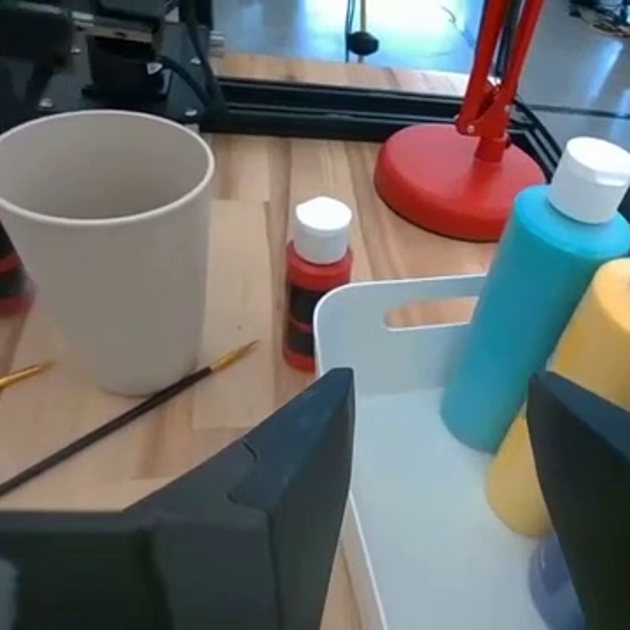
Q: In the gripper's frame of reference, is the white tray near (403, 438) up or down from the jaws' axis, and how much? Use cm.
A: down 11.0 centimetres
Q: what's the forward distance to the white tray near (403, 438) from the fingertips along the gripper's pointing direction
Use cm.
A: about 16.4 centimetres
